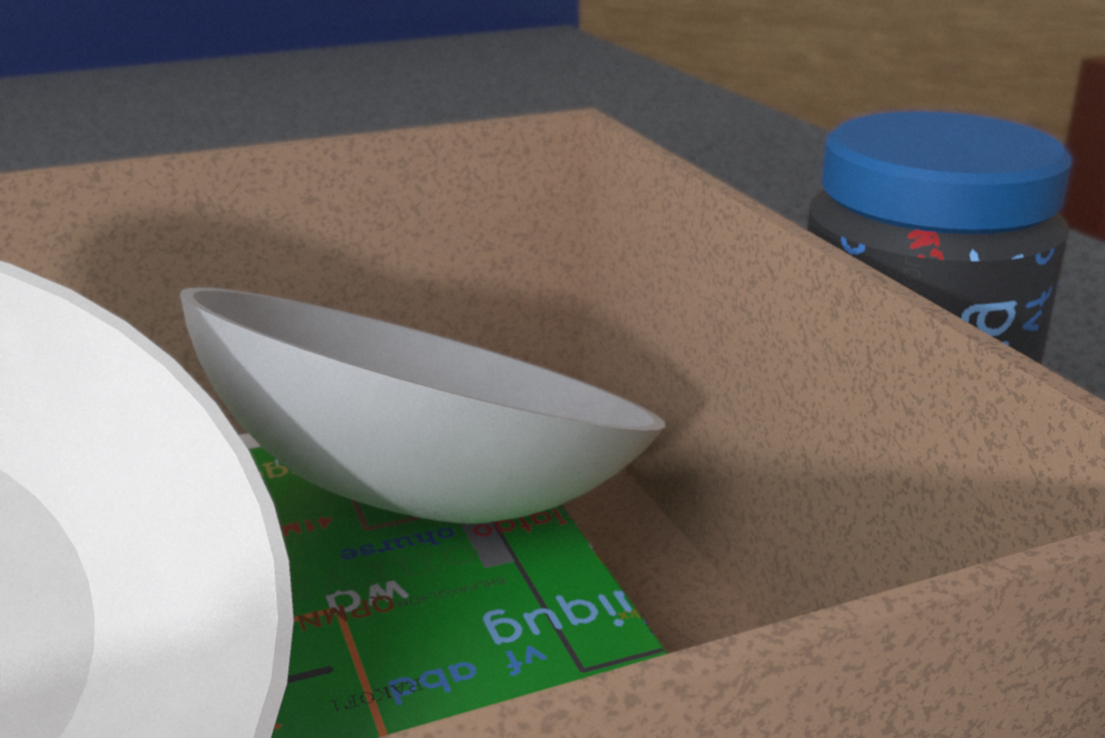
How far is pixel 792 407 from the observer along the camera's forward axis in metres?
0.310

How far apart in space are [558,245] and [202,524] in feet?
0.666

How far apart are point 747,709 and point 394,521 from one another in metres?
0.183

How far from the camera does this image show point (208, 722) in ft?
0.707

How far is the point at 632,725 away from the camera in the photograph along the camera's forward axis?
0.501 feet

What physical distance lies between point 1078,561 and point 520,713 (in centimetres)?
8.7

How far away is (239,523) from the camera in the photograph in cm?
23.9

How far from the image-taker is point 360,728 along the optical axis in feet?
0.850

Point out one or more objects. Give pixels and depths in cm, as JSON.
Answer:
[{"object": "bowl", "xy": [405, 420], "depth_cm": 25.9}]

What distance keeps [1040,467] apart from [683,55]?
3.341 m

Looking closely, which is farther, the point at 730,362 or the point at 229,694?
the point at 730,362

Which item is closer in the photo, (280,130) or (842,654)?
(842,654)

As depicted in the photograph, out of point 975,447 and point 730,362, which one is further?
point 730,362

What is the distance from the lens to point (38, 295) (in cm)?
24.5

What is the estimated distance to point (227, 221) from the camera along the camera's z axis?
366mm

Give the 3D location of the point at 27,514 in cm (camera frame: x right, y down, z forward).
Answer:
(-10.4, 2.9, 23.7)

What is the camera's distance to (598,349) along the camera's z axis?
42.3cm

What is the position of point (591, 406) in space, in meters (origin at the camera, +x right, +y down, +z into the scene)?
(0.012, 0.011, 0.355)
